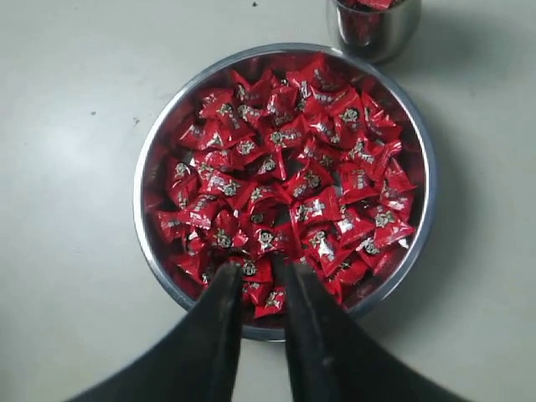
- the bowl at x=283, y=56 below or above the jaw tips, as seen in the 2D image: above
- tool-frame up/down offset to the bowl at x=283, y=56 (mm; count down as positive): -51
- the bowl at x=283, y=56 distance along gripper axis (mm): 263
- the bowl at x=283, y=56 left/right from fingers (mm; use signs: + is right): 18
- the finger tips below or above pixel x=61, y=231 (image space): below
